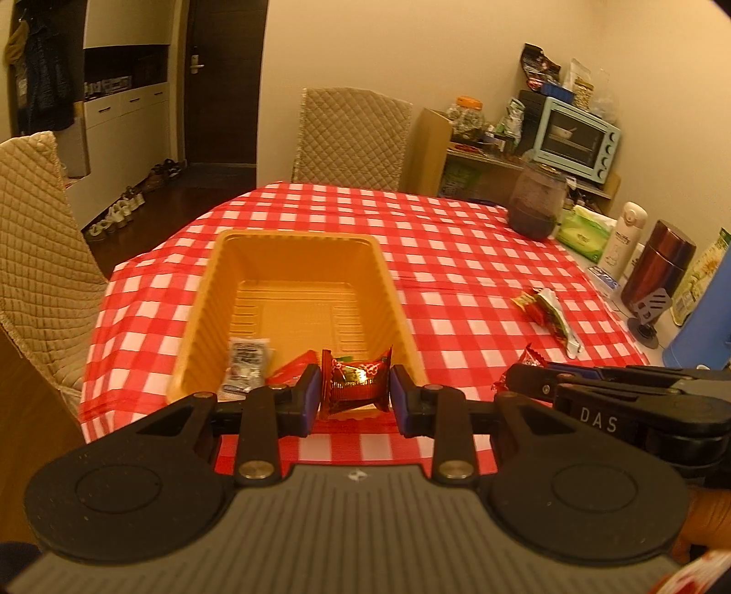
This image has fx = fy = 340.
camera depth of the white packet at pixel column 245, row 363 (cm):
31.9
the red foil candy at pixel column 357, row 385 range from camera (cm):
14.3
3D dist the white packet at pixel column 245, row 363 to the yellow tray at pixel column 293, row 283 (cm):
17.0
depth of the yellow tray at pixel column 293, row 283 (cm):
46.7
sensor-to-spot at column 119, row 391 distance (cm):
28.3
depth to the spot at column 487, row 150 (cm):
122.6
